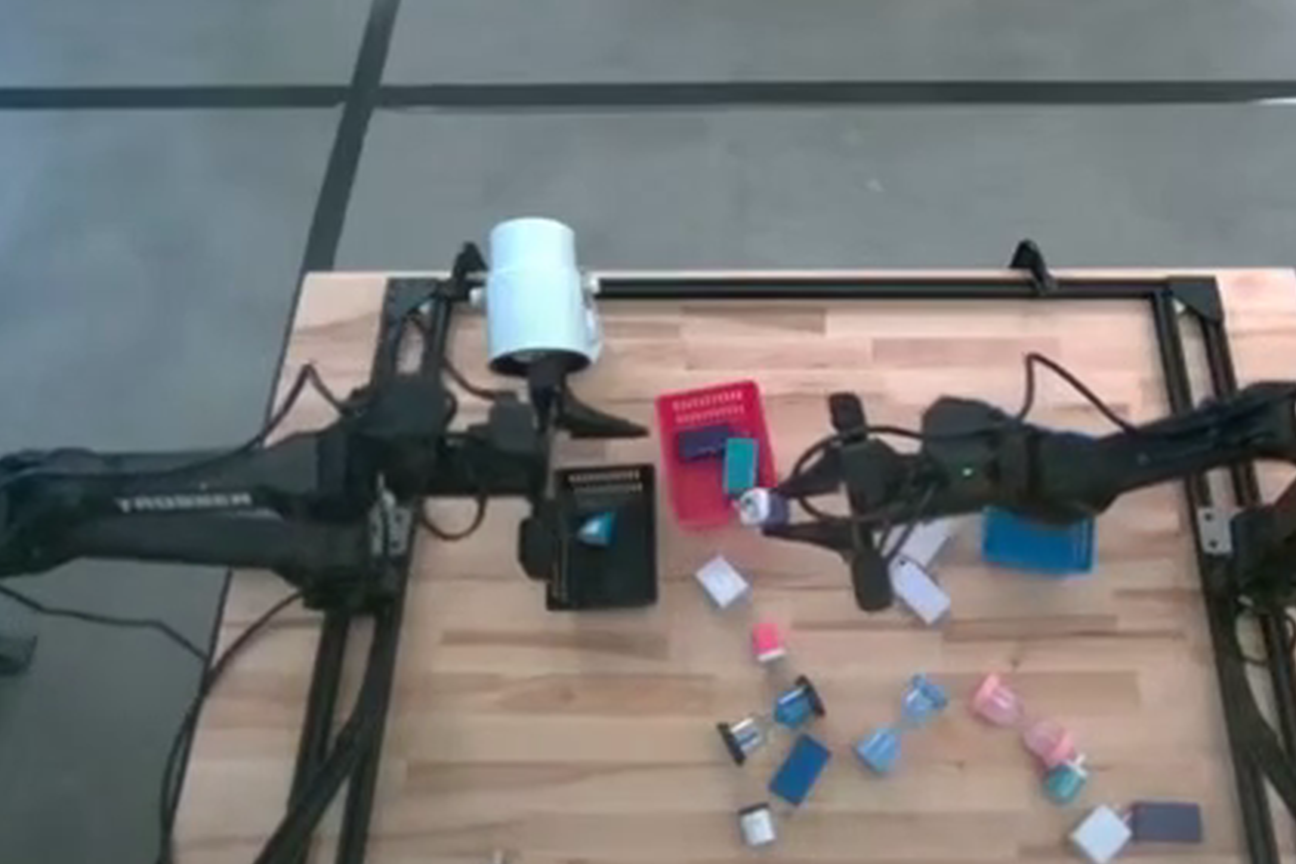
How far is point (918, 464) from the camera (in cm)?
83.4
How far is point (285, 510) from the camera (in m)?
0.780
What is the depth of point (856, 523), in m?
0.851
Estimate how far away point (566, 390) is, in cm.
82.3
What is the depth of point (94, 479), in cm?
72.1
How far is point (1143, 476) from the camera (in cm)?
76.4
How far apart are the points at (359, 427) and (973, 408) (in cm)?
46.1
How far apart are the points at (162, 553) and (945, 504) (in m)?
0.659
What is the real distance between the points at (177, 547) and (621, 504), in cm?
37.5
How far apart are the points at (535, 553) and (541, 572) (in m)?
0.031
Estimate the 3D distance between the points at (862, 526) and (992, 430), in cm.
15.3
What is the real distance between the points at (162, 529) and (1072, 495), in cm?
75.0
